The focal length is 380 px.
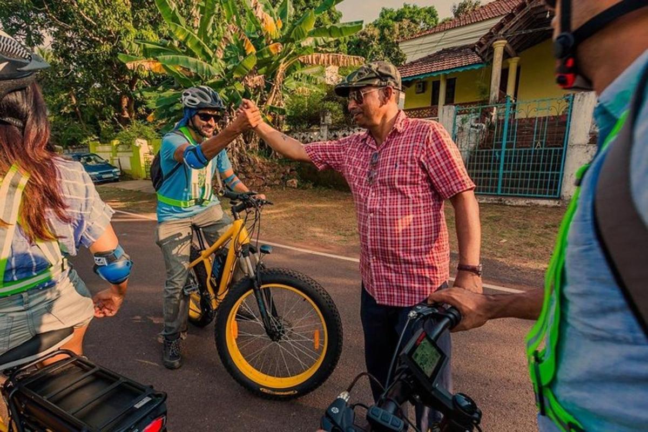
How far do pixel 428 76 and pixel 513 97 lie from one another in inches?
138

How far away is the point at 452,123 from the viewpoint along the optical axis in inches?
396

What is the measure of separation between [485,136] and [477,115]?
2.87 ft

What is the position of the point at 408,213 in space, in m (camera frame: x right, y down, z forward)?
(0.44, -0.01, 1.95)

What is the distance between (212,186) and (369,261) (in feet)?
6.42

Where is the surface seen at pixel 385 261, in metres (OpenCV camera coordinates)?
(0.33, 0.24, 2.02)

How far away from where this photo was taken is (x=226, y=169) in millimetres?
3705

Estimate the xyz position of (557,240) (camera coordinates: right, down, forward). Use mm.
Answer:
(458, 48, 738)

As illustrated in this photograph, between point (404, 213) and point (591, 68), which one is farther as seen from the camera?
point (404, 213)

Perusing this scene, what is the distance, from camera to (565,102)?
10539 millimetres

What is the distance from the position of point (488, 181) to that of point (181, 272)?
344 inches

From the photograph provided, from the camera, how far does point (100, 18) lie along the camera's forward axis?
57.6 ft

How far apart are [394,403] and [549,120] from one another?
37.5 ft

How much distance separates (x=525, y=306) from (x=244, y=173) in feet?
37.6

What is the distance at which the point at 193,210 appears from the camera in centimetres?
324

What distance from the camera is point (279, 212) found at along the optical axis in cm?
930

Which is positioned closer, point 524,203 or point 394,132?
point 394,132

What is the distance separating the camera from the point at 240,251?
9.40 ft

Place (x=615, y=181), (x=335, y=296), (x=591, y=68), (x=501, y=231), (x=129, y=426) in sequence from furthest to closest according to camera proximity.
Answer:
(x=501, y=231) > (x=335, y=296) > (x=129, y=426) > (x=591, y=68) > (x=615, y=181)

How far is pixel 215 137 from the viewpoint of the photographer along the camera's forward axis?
7.60 feet

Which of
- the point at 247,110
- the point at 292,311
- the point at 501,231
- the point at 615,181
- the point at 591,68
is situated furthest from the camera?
the point at 501,231

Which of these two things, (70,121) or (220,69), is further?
(70,121)

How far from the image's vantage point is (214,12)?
31.3 ft
